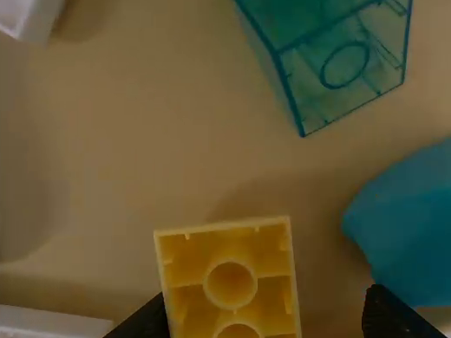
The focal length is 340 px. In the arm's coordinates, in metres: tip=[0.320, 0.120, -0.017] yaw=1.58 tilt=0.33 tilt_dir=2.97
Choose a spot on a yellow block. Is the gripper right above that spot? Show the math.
Yellow block: at (231, 285)
Where the gripper would land: (273, 306)
Error right in the picture ≈ -0.011 m
Error up in the picture ≈ 0.012 m
Picture right, in the arm's axes = (cos(yaw), sin(yaw)) = (cos(1.58), sin(1.58)) = (-0.009, 1.000)
Picture up, in the arm's axes = (-sin(yaw), cos(yaw)) = (-1.000, -0.009)
Move = error right * picture right + error up * picture up = -0.011 * (-0.009, 1.000) + 0.012 * (-1.000, -0.009) = (-0.012, -0.011) m
New position = tip + move = (0.320, 0.120) + (-0.012, -0.011) = (0.308, 0.109) m
Length of the move = sqrt((-0.012)^2 + (-0.011)^2) = 0.016 m
Lined up (within 0.02 m)? 0.016 < 0.02, so yes
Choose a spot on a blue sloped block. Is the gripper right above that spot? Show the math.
Blue sloped block: at (421, 224)
Where the gripper would land: (273, 306)
Error right in the picture ≈ 0.034 m
Error up in the picture ≈ 0.027 m
Picture right, in the arm's axes = (cos(yaw), sin(yaw)) = (cos(1.58), sin(1.58)) = (-0.009, 1.000)
Picture up, in the arm's axes = (-sin(yaw), cos(yaw)) = (-1.000, -0.009)
Move = error right * picture right + error up * picture up = 0.034 * (-0.009, 1.000) + 0.027 * (-1.000, -0.009) = (-0.027, 0.034) m
New position = tip + move = (0.320, 0.120) + (-0.027, 0.034) = (0.293, 0.154) m
Length of the move = sqrt((-0.027)^2 + 0.034^2) = 0.043 m
Lined up (within 0.02 m)? 0.043 >= 0.02, so no
